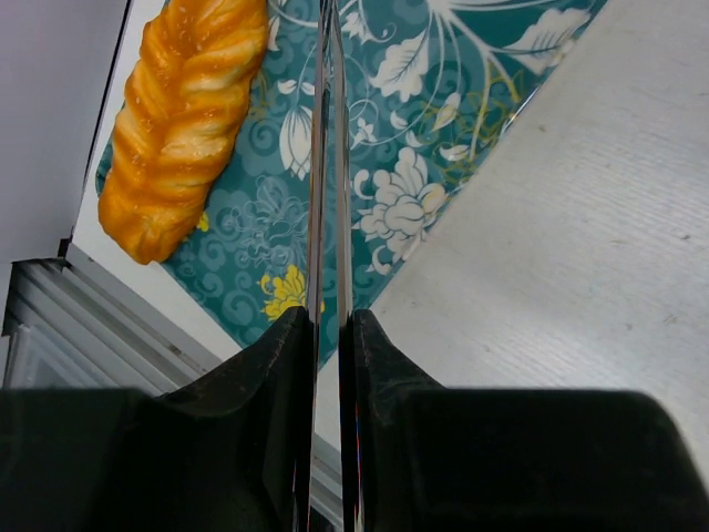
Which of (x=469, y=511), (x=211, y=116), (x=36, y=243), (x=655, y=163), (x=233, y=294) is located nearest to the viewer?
(x=469, y=511)

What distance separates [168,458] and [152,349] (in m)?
0.43

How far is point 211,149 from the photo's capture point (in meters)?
0.31

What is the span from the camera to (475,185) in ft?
0.88

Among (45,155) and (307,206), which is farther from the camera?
(45,155)

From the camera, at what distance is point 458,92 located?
10.28 inches

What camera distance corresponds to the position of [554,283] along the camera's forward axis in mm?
257

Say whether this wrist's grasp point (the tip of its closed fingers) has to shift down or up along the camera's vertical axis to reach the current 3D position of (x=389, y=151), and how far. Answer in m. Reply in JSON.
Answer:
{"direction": "up", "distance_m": 0.094}

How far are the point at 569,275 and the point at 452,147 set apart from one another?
103 millimetres

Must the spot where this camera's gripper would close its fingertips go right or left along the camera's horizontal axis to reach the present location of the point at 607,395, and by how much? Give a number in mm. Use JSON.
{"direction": "right", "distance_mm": 26}

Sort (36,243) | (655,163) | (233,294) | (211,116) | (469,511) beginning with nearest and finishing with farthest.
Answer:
1. (469,511)
2. (655,163)
3. (211,116)
4. (233,294)
5. (36,243)

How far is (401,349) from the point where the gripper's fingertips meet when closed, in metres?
0.16

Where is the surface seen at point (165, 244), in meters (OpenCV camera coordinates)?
(-0.141, -0.020, 0.338)

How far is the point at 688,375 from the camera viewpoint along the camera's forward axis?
0.23 m

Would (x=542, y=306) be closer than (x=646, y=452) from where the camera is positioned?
No

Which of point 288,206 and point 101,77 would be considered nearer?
point 288,206

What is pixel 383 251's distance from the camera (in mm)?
294

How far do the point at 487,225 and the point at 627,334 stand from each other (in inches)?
3.91

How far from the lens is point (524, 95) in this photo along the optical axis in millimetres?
248

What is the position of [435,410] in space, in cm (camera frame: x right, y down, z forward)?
(0.7, 1.1, 3.3)

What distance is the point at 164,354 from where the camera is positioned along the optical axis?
16.30 inches

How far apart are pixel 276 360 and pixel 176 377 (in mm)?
354

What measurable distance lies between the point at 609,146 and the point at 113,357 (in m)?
0.46

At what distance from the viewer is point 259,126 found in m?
0.32

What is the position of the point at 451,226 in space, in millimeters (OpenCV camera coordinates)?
(67, -28, 277)

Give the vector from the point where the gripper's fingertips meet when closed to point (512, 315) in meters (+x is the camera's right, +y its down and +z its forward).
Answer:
(0.108, 0.011, 0.120)

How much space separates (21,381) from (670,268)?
0.63m
